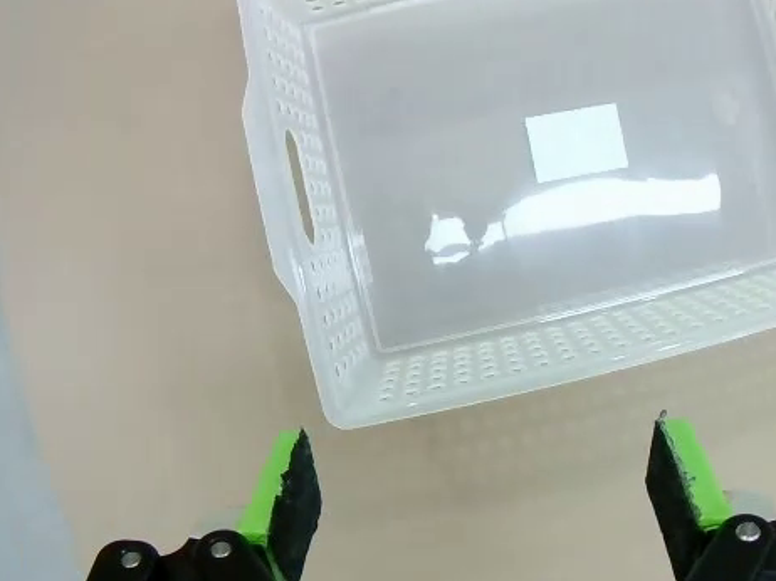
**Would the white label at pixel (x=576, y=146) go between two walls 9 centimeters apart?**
yes

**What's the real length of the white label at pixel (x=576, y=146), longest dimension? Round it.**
~5 centimeters

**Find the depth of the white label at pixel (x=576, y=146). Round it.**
~32 centimeters

